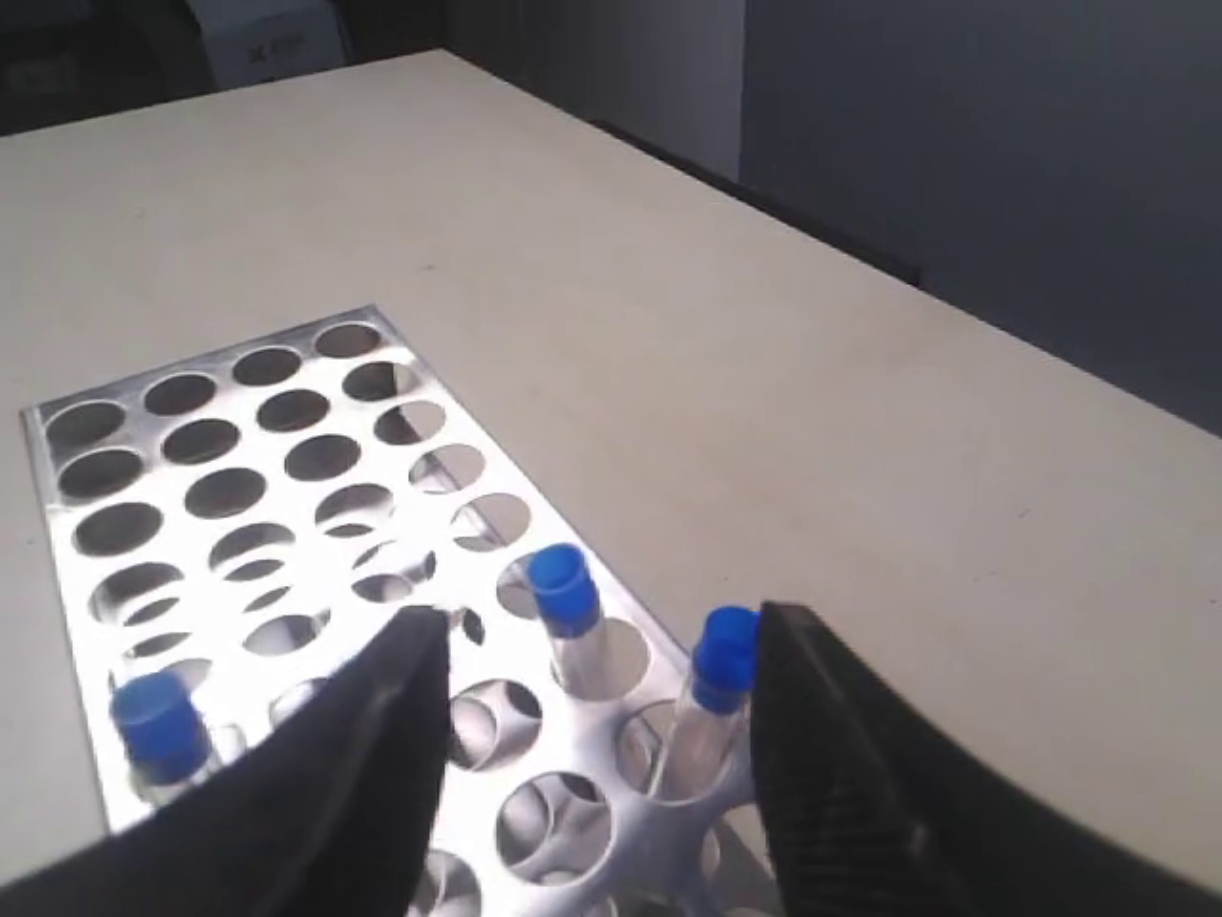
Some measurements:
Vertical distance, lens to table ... 10 in
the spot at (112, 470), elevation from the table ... 3 in
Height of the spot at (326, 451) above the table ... 3 in
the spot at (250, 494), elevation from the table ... 3 in
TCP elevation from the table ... 6 in
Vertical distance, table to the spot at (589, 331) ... 0 in
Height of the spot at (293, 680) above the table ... 3 in
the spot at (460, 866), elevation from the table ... 3 in
